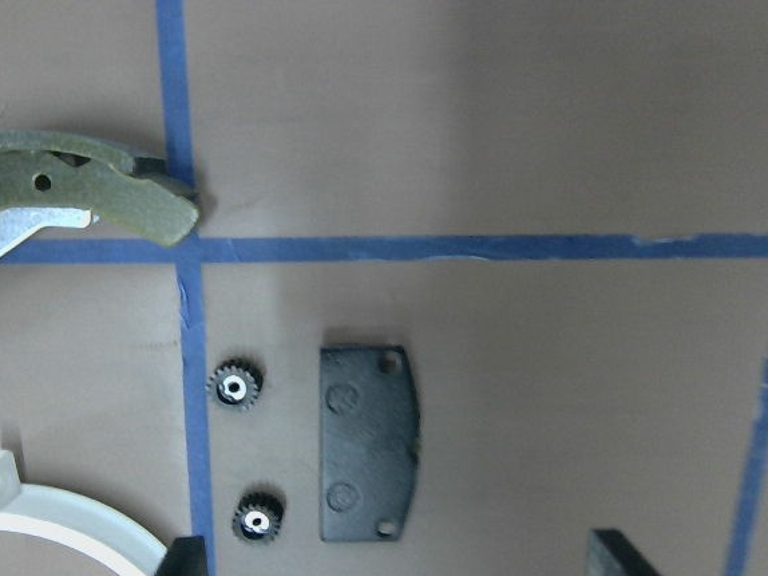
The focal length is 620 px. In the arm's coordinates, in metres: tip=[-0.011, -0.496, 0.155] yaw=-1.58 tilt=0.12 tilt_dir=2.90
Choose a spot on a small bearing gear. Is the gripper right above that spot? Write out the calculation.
Small bearing gear: at (234, 385)
Going straight down, the gripper lands at: (381, 411)
Error right in the picture ~ -0.060 m
Error up in the picture ~ 0.010 m
Picture right, in the arm's axes = (cos(yaw), sin(yaw)) = (cos(-1.58), sin(-1.58)) = (-0.009, -1.000)
Picture up, in the arm's axes = (-sin(yaw), cos(yaw)) = (1.000, -0.009)
Move = error right * picture right + error up * picture up = -0.060 * (-0.009, -1.000) + 0.010 * (1.000, -0.009) = (0.011, 0.060) m
Goal = tip + move = (-0.011, -0.496) + (0.011, 0.060) = (0.000, -0.436) m
Distance to move = sqrt(0.011**2 + 0.060**2) = 0.061 m
Lined up (within 0.02 m)? 0.061 >= 0.02, so no
